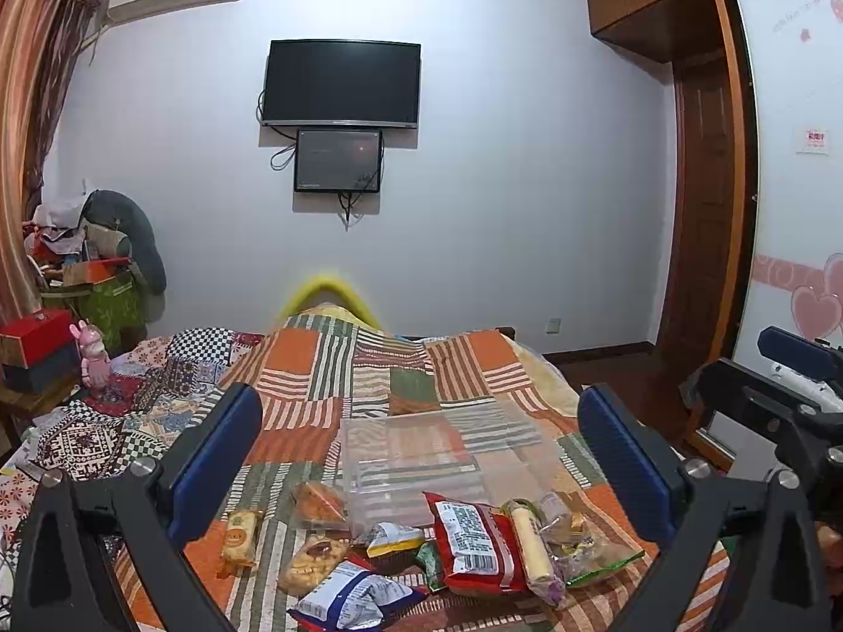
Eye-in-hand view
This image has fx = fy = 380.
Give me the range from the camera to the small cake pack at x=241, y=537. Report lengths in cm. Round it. 31 cm
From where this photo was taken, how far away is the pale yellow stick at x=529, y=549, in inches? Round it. 10 in
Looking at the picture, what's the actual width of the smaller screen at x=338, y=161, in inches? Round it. 15 in
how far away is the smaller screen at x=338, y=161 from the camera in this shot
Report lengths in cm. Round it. 162 cm
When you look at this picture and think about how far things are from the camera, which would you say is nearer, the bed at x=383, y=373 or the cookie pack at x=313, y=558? the cookie pack
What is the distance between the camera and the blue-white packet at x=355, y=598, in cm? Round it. 22 cm
